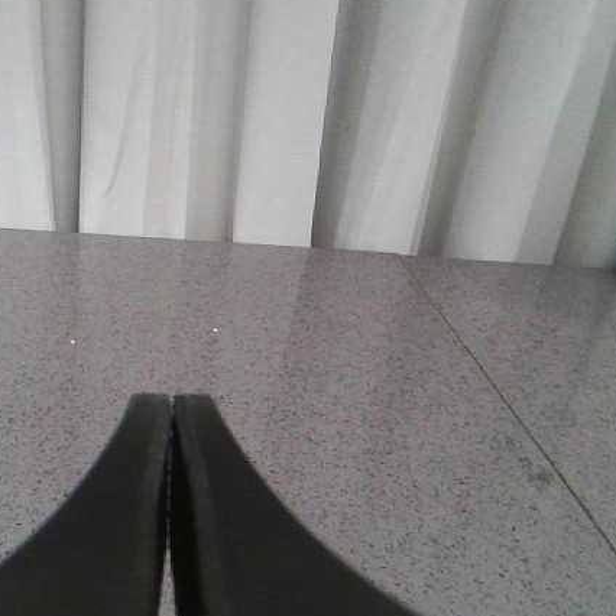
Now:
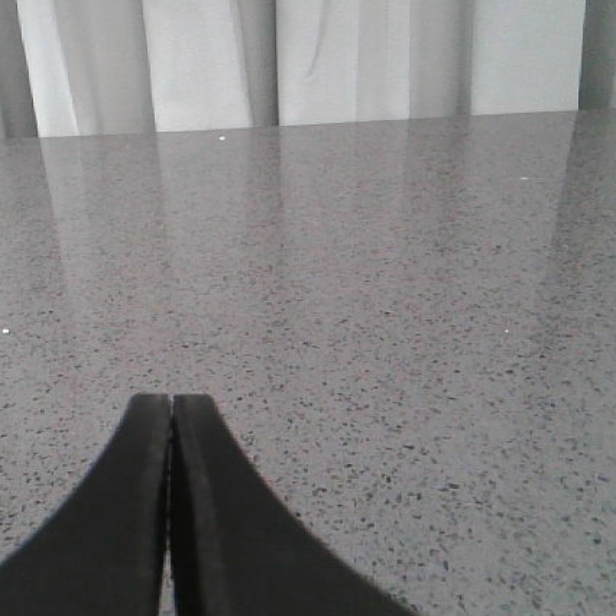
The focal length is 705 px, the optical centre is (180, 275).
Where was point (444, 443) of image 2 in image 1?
hidden
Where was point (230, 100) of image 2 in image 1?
[36, 206]
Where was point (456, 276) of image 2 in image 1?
hidden
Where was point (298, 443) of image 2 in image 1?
hidden
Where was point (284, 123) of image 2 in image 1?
[83, 231]
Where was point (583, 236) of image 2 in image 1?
[284, 385]
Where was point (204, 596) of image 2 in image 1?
on the gripper
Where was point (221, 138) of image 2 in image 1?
[27, 237]
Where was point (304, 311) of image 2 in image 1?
[75, 453]
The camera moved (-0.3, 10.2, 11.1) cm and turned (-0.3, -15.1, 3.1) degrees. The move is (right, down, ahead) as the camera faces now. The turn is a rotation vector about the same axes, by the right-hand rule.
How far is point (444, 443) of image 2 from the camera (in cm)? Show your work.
In image 1: hidden, so can't triangulate
Depth by eye: about 28.1 cm
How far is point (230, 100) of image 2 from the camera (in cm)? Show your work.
In image 1: (36, 206)
Lens distortion: small
With the camera's turn undone = (36, 206) rotated by (0.3, 15.1, -3.1) degrees = (220, 206)
Disparity in y = 206 - 100 = 106 px
Pixels from centre = 206 - 275 = -69 px
Depth = (focal length * move down - pixels from centre * move ahead) / disparity = (705 * 10.2 - (-69) * 11.1) / 106 = (7191 - (-765.9)) / 106 = 7956.9 / 106 = 75.1 cm
